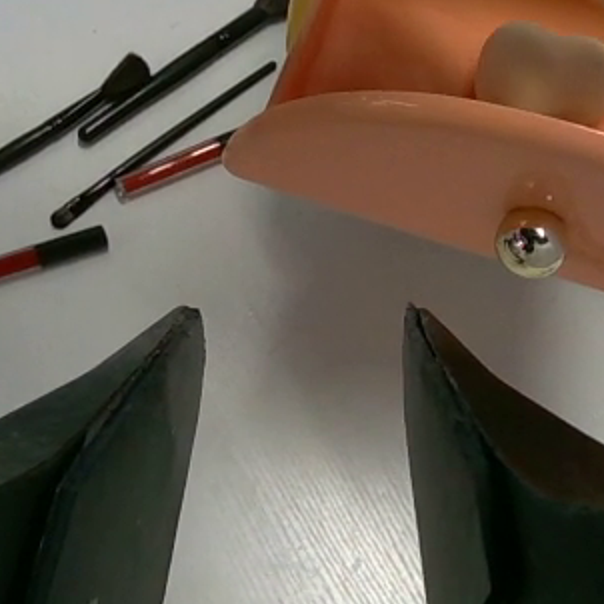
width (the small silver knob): 2 cm.
